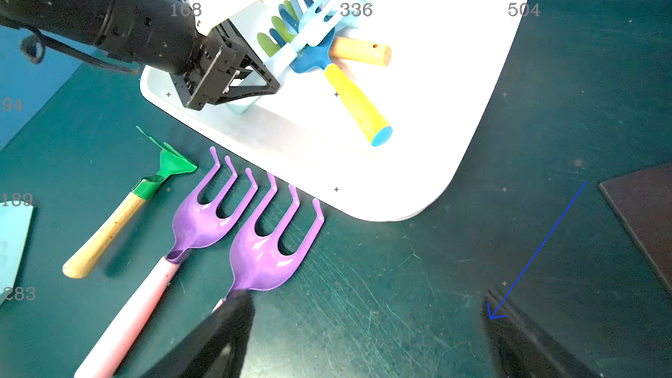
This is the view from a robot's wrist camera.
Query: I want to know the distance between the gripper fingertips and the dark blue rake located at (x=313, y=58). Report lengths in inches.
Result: 10.8
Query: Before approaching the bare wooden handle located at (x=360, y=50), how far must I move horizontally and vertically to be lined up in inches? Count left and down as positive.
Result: (0.1, -2.7)
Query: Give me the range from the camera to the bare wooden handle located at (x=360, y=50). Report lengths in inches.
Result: 11.6
